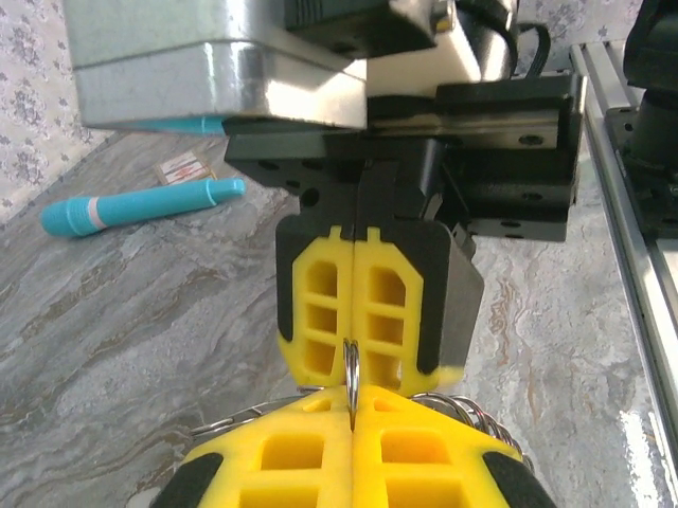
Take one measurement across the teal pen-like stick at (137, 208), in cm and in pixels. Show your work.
True size ≈ 23.6 cm
Edges: (42, 222), (244, 193)
Apparent size = √((244 − 42)² + (222 − 193)²) = 204 px
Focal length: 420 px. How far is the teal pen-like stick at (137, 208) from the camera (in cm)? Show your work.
Depth = focal length × true size ÷ apparent size = 420 × 23.6 ÷ 204 = 48.6 cm
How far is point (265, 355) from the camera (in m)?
0.317
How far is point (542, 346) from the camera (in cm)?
27.6
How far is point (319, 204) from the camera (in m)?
0.119
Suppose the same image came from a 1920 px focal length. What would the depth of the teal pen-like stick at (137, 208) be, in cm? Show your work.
Depth = focal length × true size ÷ apparent size = 1920 × 23.6 ÷ 204 = 222.1 cm
